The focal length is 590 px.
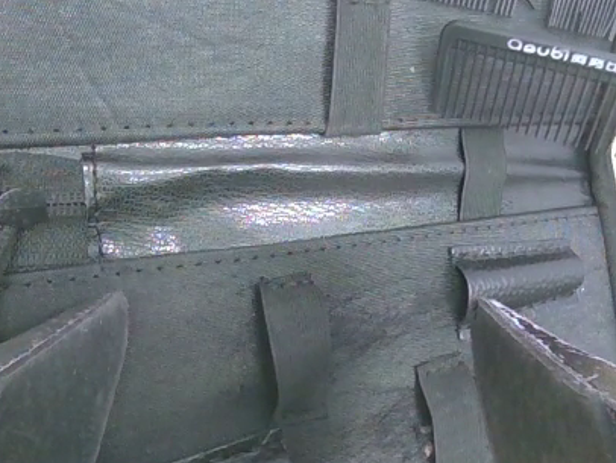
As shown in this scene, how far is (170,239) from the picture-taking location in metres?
0.16

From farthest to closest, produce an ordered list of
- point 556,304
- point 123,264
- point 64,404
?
1. point 556,304
2. point 123,264
3. point 64,404

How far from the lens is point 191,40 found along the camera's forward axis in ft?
0.53

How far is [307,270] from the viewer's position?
17.4 centimetres

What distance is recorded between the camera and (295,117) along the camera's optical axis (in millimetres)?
172

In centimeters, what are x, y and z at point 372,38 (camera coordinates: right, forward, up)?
(2.0, 18.2, 6.0)

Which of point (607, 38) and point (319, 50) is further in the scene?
point (607, 38)

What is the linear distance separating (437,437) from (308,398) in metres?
0.04

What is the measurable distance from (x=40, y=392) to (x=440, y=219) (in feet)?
0.42

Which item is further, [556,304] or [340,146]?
[556,304]

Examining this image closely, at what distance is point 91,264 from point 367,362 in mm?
83

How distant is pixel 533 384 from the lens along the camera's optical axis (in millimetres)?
104

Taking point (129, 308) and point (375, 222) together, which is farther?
point (375, 222)

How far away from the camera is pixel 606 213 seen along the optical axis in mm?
214

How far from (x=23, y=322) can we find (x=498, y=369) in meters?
0.11

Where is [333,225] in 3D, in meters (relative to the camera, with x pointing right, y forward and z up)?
(0.008, 0.178, 0.002)

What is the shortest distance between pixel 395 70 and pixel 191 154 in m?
0.07

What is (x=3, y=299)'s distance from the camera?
0.14 metres

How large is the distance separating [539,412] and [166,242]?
10.2 cm

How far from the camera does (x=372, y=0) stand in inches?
7.12

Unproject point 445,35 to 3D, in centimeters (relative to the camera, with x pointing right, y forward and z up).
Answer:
(4.5, 19.1, 6.4)

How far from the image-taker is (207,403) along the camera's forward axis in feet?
0.54

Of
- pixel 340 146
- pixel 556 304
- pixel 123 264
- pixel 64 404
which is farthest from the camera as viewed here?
pixel 556 304
